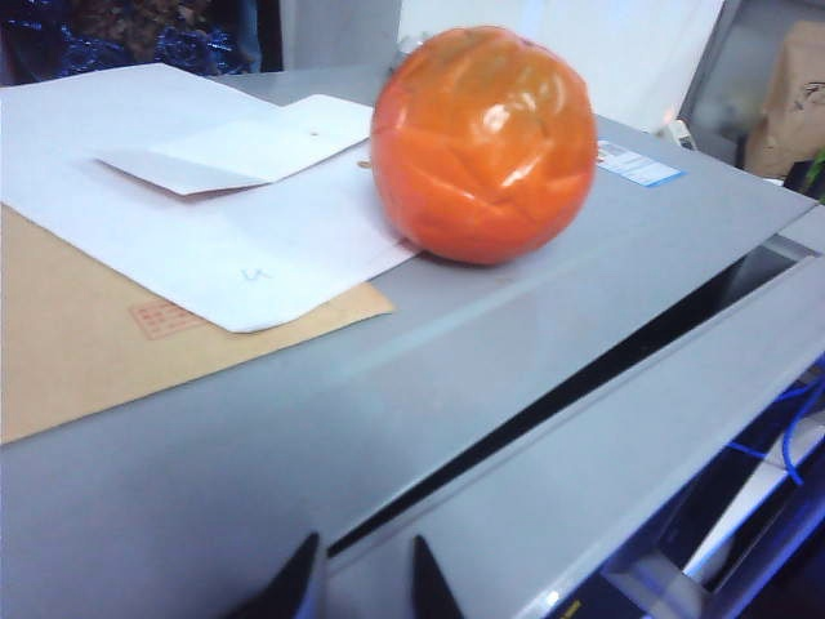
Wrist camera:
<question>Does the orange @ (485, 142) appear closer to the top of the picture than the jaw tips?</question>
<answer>yes</answer>
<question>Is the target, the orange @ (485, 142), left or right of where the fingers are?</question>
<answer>right</answer>
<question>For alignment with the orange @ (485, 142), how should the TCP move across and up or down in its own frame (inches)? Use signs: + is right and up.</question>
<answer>[1.0, 1.6]</answer>
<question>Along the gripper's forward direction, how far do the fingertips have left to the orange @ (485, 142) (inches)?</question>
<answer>4.1</answer>
